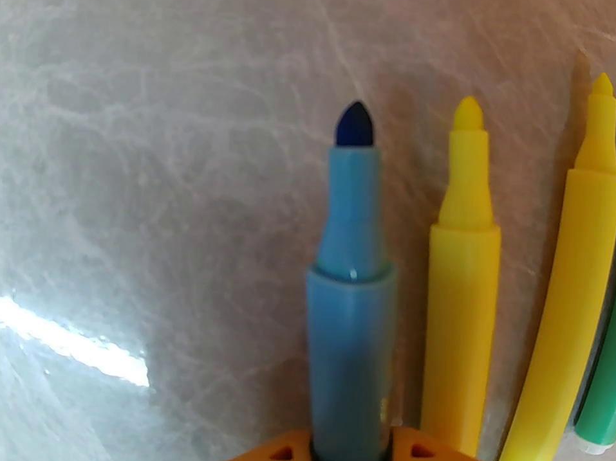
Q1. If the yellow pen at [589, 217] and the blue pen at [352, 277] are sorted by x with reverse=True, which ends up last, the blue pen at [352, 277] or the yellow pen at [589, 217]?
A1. the blue pen

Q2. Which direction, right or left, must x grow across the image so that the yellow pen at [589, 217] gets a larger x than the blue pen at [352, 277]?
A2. right

